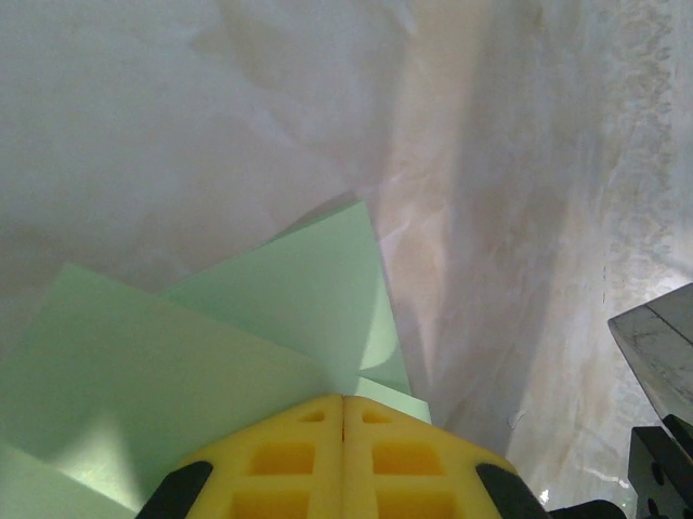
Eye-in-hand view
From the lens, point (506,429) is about 6.3 in away.
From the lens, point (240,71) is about 3.0 in away.
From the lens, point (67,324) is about 2.4 in away.
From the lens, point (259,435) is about 2.9 in away.
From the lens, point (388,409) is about 3.3 in away.
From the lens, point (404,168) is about 4.3 in away.
